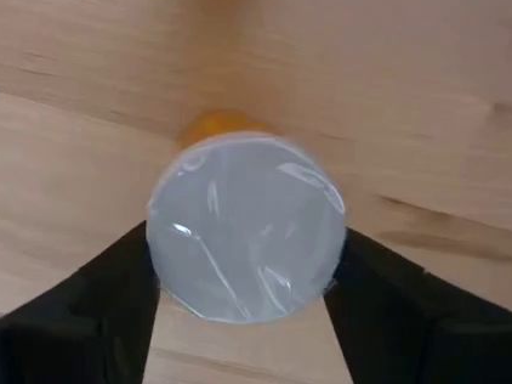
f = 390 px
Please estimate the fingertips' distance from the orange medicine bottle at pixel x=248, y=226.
2.4 cm
